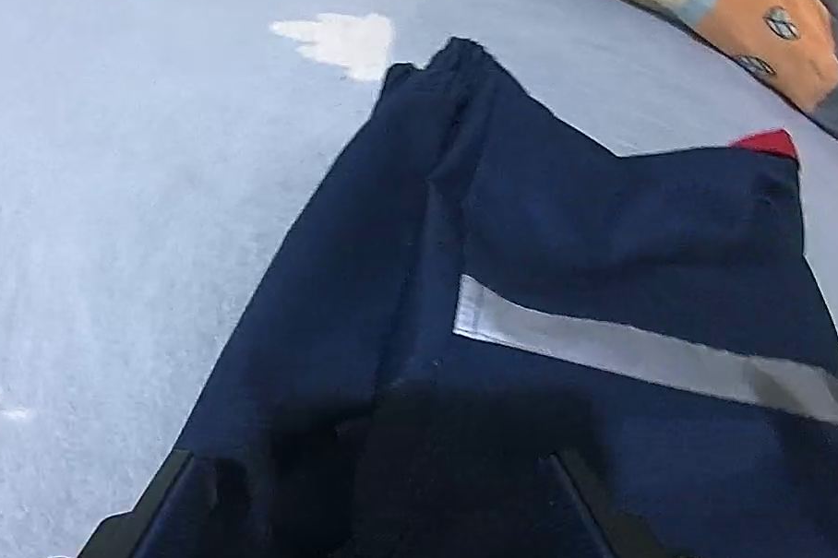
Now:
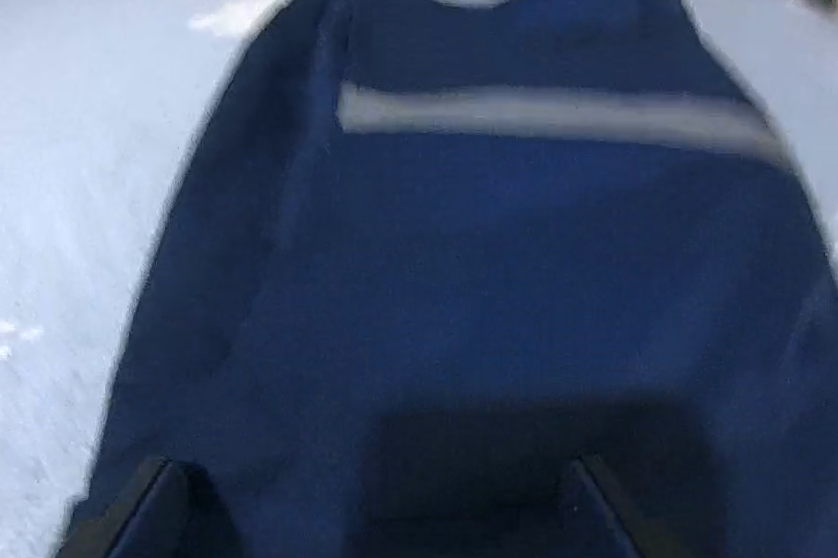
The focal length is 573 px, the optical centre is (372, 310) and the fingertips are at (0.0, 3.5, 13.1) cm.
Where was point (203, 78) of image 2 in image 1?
[276, 113]
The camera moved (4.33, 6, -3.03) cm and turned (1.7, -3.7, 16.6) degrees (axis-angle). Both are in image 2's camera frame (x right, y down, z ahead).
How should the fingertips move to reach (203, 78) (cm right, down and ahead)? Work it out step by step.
Same point in image 1: (276, 113)
Lens distortion: too large to triangulate
Depth ≈ 29.4 cm
Right of the camera ≈ -9.5 cm
Down from the camera ≈ -13.1 cm
Offset = (right, down, depth) - fingertips = (-9.5, -13.1, 29.4) - (0.0, 3.5, 13.1) = (-9.5, -16.6, 16.3) cm
Would closing now pinch that exact spot? no
